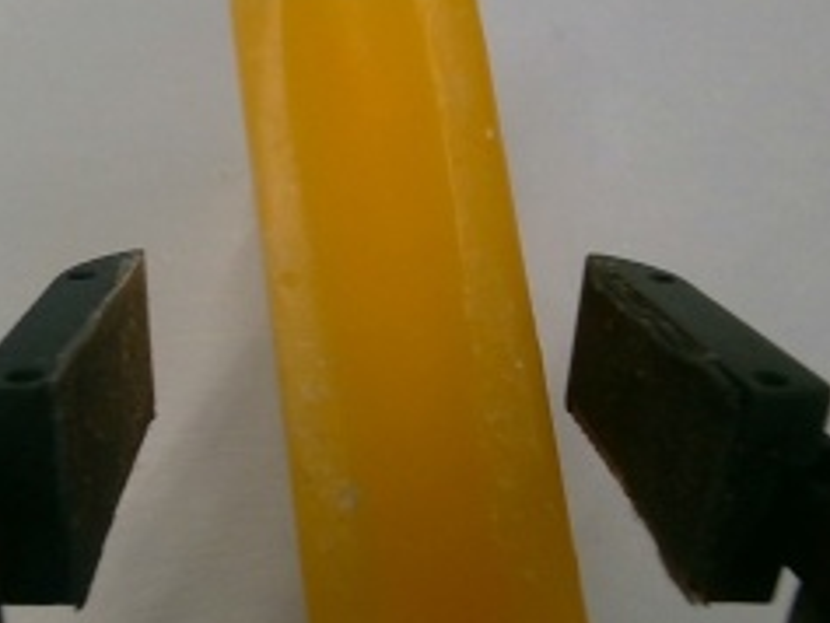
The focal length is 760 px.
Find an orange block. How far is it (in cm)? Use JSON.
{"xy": [407, 379], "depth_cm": 8.5}
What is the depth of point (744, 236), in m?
0.154
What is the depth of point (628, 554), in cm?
14.4
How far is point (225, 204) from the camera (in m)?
0.154
